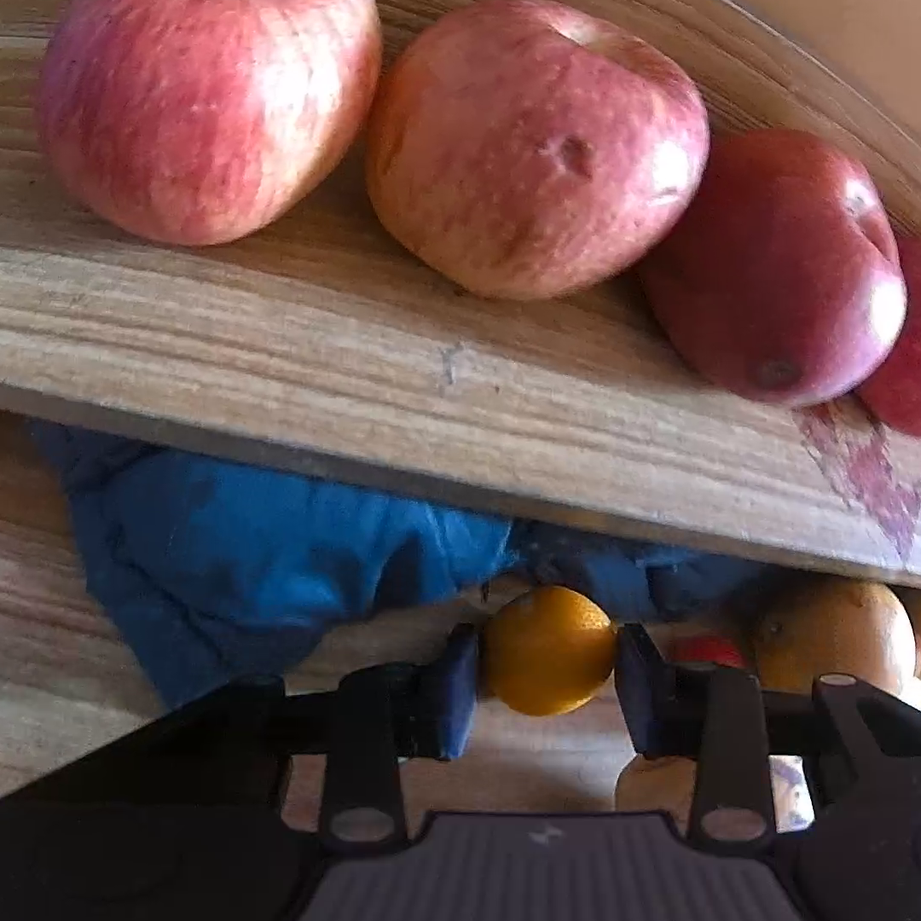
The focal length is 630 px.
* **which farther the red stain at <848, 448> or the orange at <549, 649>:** The red stain.
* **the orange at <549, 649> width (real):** 1.3 inches.
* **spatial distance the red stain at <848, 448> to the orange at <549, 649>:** 4.3 inches.
